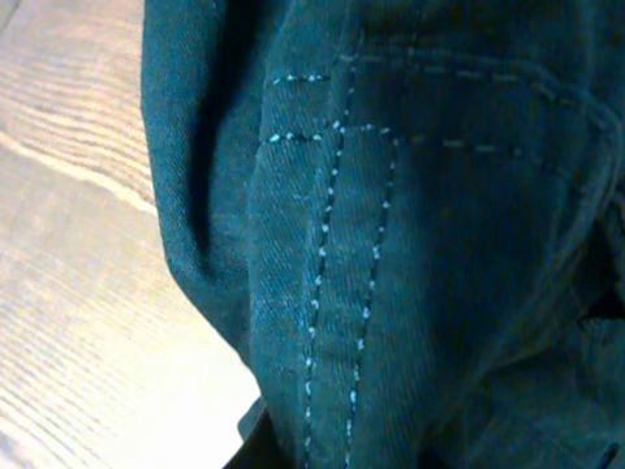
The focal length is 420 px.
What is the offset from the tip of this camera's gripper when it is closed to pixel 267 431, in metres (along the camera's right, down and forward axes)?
(-0.011, -0.004, -0.031)

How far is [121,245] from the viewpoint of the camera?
329mm

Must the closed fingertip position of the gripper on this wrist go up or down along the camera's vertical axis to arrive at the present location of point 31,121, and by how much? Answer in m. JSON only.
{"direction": "up", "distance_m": 0.136}

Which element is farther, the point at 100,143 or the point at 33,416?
the point at 100,143

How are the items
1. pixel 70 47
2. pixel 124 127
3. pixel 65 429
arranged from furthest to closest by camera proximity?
1. pixel 70 47
2. pixel 124 127
3. pixel 65 429

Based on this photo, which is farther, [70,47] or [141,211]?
[70,47]

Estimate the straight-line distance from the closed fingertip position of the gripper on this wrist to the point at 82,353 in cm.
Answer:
28.0

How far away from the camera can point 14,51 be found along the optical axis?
0.427 metres

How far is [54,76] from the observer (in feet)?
1.321

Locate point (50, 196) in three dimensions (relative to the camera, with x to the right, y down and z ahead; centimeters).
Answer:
(-21.8, -3.2, 36.3)

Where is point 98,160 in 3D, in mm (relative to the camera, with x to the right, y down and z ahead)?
(-177, -61, 359)

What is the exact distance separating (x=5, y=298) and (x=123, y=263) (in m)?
0.107

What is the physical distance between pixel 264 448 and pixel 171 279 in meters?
0.266

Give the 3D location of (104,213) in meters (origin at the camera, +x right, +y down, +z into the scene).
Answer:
(-0.163, -0.017, 0.342)

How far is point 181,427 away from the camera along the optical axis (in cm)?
27.6

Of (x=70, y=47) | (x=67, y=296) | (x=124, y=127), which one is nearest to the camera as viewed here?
(x=67, y=296)

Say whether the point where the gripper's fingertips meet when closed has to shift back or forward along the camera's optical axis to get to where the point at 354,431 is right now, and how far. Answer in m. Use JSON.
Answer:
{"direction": "back", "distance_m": 0.038}

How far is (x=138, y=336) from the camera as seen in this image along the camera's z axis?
0.303 meters

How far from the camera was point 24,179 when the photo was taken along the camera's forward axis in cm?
37.7

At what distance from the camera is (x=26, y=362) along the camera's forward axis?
323mm

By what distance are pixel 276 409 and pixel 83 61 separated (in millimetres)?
433

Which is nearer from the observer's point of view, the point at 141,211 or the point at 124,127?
the point at 141,211

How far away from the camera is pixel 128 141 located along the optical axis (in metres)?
0.356

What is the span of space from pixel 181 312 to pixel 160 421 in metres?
0.071

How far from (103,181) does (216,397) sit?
198 mm

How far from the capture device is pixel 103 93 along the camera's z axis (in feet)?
1.245

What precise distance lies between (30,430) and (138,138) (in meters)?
0.228
